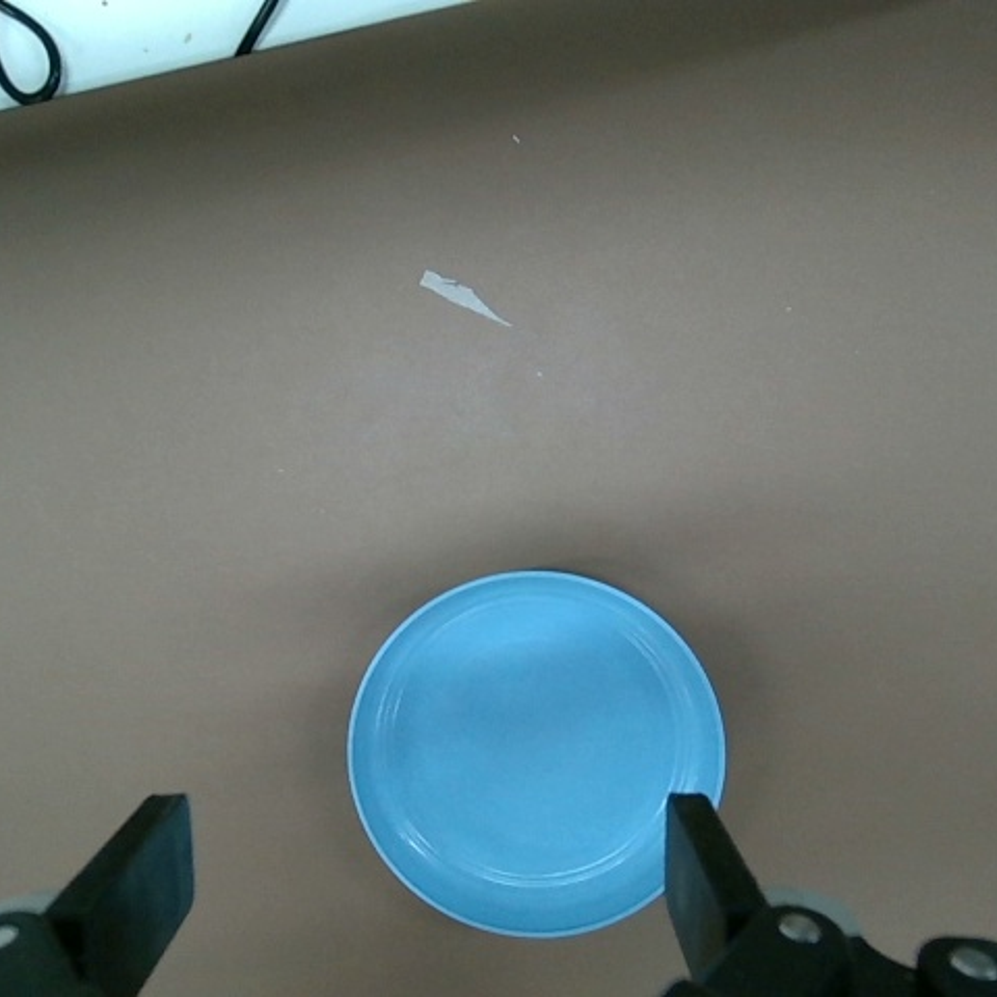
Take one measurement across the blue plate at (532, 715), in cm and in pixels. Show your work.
True span ≈ 19.7 cm
Opposite edges: (435, 907), (628, 596)
Span in pixels = √((628 − 435)² + (907 − 596)²) = 366 px
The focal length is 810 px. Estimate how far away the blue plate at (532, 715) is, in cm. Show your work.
Depth = focal length × true span ÷ span in pixels = 810 × 19.7 ÷ 366 = 43.6 cm
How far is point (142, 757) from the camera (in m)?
0.46
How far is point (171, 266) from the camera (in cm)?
43.8
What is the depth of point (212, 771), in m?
0.45
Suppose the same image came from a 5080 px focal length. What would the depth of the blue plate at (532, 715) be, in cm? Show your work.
Depth = focal length × true span ÷ span in pixels = 5080 × 19.7 ÷ 366 = 273.4 cm
